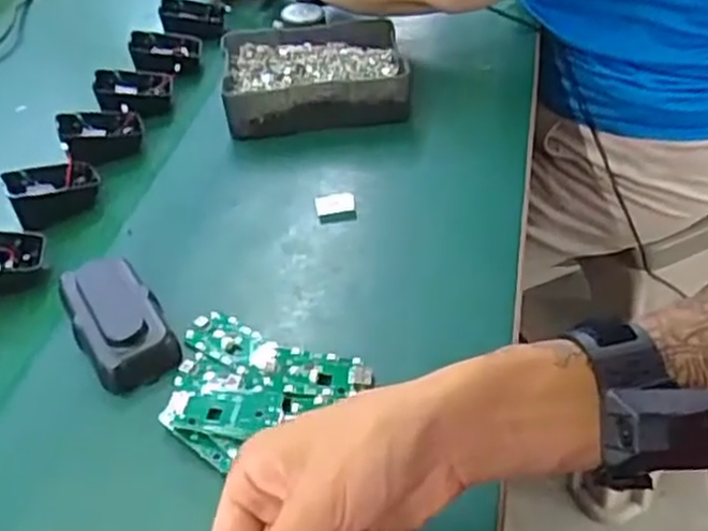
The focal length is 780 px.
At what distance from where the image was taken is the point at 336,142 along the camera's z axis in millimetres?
671

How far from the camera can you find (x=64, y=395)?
1.600 ft

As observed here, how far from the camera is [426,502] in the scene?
1.121ft

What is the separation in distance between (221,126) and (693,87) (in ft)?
1.53

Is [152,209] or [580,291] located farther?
[580,291]

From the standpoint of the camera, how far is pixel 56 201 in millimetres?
615

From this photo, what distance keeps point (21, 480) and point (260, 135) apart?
342 mm

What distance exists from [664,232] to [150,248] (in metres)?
0.60

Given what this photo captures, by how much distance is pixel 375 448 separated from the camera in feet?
1.04

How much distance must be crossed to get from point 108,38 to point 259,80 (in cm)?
59.0

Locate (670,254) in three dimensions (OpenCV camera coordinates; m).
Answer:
(0.374, -0.013, 0.910)

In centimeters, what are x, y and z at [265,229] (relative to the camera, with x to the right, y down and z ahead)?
(-6.6, -2.8, 58.2)

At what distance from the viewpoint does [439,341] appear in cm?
51.2

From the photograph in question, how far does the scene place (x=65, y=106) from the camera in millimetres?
1044

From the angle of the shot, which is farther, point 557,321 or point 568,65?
point 557,321

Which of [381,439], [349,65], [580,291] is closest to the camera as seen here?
[381,439]

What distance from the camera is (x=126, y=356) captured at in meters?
0.48

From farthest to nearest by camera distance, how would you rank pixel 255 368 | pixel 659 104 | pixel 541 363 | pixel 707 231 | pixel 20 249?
pixel 707 231 → pixel 659 104 → pixel 20 249 → pixel 255 368 → pixel 541 363

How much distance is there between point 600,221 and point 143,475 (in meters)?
0.62

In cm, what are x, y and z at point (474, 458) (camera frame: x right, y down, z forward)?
(5.3, 8.4, 34.6)

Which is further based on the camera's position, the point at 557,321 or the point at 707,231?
the point at 557,321

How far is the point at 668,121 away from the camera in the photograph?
2.585 feet

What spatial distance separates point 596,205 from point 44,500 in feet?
2.14
